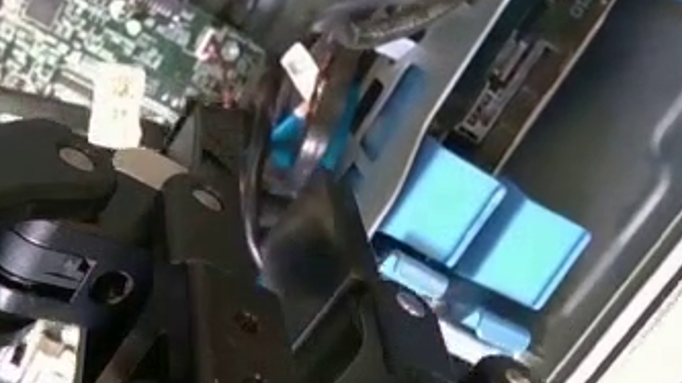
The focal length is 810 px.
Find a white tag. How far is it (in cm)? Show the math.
Position in the image: (119, 82)
Opposite edges: (92, 105), (143, 108)
Size in pixels = √((143 − 92)² + (108 − 105)²) = 51 px
True size ≈ 1.3 cm
Depth = focal length × true size / size in pixels = 810 × 1.3 / 51 = 20.6 cm
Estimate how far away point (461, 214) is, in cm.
21.0
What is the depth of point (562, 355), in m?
0.225
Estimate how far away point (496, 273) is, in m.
0.218
